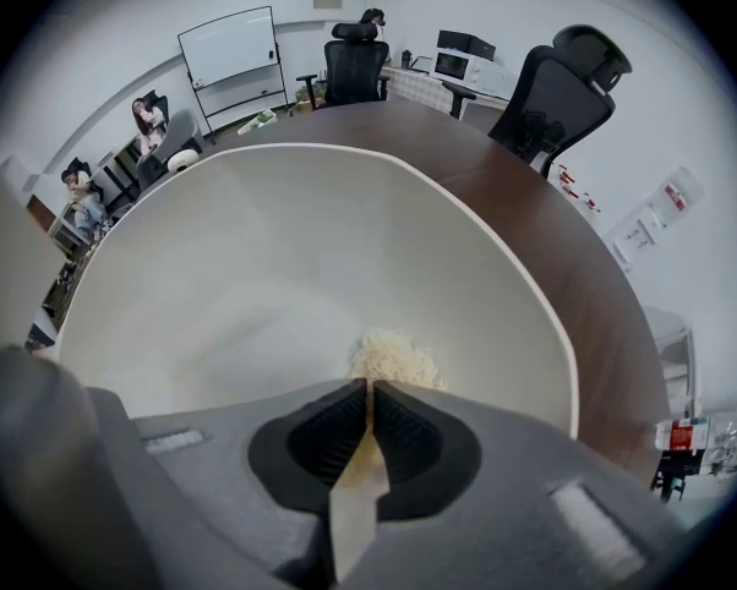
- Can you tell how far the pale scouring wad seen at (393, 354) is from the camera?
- 12.4 cm
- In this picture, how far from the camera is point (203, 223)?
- 11.1 cm
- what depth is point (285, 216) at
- 12.3 cm
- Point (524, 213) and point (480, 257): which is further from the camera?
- point (524, 213)
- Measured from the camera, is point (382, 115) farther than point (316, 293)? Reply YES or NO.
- YES
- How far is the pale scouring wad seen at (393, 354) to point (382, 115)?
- 49.6 cm
